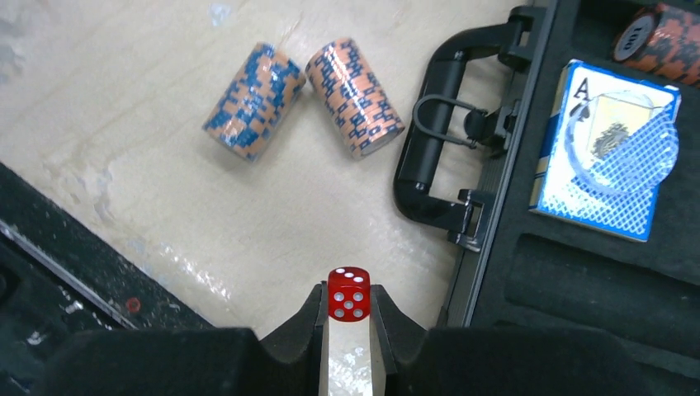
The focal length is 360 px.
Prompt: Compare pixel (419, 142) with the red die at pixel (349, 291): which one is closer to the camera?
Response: red die at pixel (349, 291)

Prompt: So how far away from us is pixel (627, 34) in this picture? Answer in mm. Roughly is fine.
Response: 224

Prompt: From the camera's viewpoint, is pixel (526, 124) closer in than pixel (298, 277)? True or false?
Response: true

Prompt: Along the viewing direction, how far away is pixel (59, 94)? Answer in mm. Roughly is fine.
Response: 257

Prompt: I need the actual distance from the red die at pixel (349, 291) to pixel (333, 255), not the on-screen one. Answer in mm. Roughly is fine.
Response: 111

